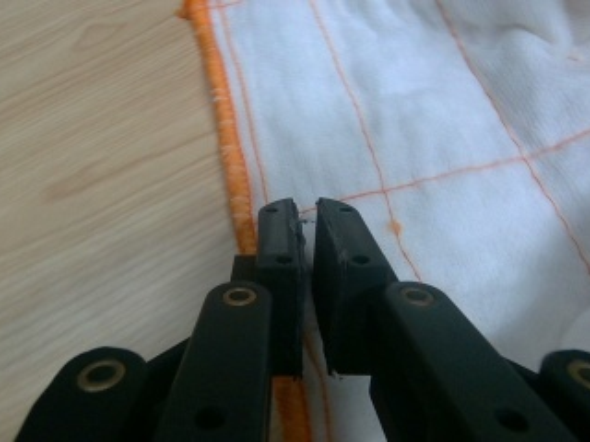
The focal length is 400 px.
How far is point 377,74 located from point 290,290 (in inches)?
3.76

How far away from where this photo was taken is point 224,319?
6.5 cm

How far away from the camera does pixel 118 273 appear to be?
0.363 feet

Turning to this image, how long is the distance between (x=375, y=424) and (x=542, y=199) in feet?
0.270

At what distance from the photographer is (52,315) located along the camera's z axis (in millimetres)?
105

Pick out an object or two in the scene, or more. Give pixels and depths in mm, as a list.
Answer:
- cloth [447,139]: 130 mm

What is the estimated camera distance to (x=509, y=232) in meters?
0.116

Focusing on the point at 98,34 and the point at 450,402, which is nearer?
the point at 450,402

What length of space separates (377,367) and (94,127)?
116mm

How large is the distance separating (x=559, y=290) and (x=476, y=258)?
0.022m

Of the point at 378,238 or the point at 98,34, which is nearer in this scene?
the point at 378,238

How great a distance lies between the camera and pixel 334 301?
0.079 meters

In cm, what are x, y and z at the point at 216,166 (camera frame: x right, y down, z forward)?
(-2.5, -1.7, 12.5)

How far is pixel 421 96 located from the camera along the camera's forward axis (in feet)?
0.449

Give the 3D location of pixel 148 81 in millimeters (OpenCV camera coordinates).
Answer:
(-52, -50, 139)

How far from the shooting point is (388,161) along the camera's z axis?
0.415 feet

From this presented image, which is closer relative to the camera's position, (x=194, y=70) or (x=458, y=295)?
(x=458, y=295)

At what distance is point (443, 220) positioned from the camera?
118 mm
